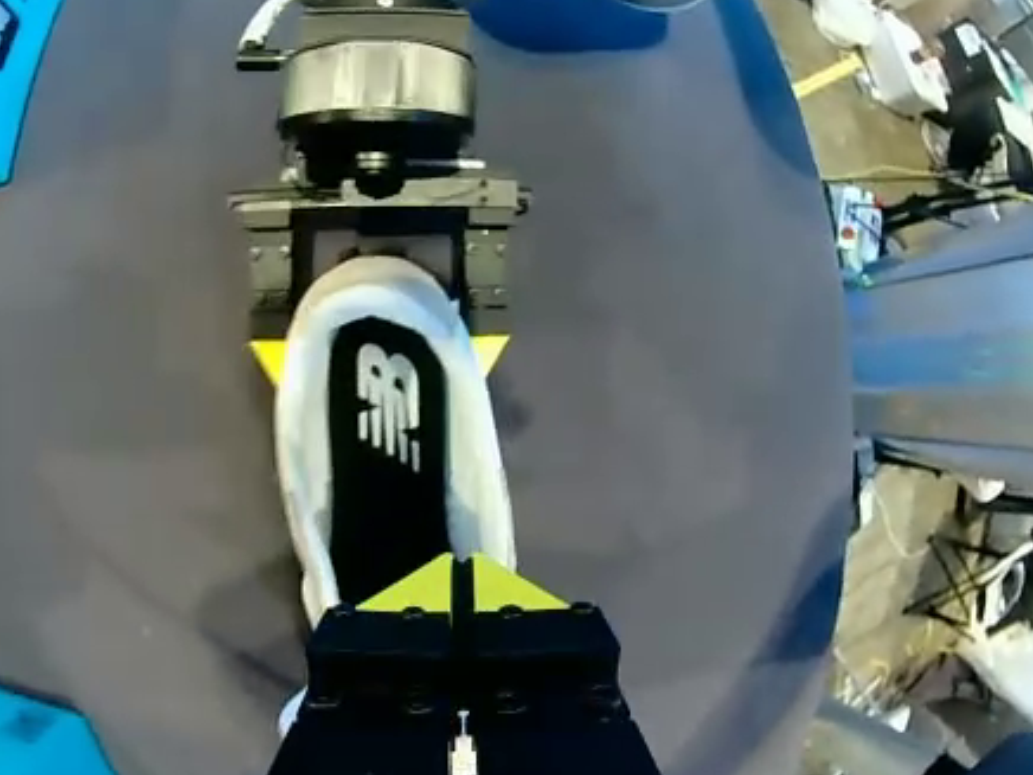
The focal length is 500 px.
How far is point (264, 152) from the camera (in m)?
0.27
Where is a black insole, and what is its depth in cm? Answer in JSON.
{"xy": [387, 389], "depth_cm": 23.4}
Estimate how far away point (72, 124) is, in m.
0.25
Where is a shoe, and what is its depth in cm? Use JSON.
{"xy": [387, 449], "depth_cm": 23.6}
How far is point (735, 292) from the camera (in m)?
0.31
